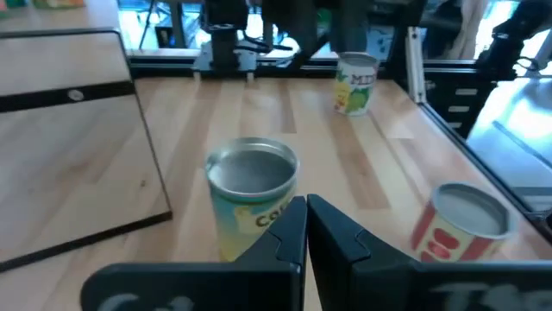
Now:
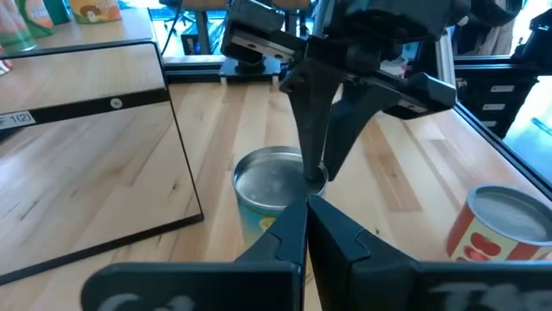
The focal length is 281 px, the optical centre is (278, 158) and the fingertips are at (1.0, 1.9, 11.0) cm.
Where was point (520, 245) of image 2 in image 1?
[477, 239]
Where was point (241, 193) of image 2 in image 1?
[215, 182]
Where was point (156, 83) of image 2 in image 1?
[120, 75]
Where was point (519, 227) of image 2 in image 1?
[476, 222]
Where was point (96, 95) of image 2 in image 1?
[52, 85]
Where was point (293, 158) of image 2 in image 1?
[268, 149]
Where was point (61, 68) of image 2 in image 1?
[14, 55]
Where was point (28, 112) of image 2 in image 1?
out of view
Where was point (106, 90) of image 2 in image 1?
[64, 80]
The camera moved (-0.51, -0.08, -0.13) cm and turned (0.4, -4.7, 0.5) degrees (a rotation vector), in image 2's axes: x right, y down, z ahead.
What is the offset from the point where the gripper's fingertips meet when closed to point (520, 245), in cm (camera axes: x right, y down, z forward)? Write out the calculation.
Same point in image 1: (477, 239)
Lens distortion: small
With the camera's turn undone = (477, 239) rotated by (-0.4, 4.7, -0.5) degrees = (515, 245)
Parallax in x = 515 - 520 = -5 px, too small to triangulate
Estimated depth: about 19.6 cm
Right of the camera: about 17.2 cm
Down from the camera: about 6.2 cm
From the fingertips = (right, down, depth) - fingertips = (17.2, 6.2, 19.6) - (1.0, 1.9, 11.0) = (16.2, 4.3, 8.6) cm
Between the fingers? no
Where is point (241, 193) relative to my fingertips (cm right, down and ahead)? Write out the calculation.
Same point in image 1: (215, 182)
Lens distortion: small
With the camera's turn undone = (215, 182) rotated by (-0.4, 4.7, -0.5) degrees = (239, 184)
Parallax in y = 184 - 193 = -9 px, too small to triangulate
Estimated depth: about 19.4 cm
Right of the camera = (x - centre x) * depth / focal length = (241 - 278) * 19.4 / 281 = -2.6 cm
Down from the camera = (y - centre y) * depth / focal length = (193 - 158) * 19.4 / 281 = 2.4 cm
From the fingertips = (right, down, depth) - fingertips = (-2.6, 2.4, 19.4) - (1.0, 1.9, 11.0) = (-3.6, 0.5, 8.4) cm
Between the fingers? no
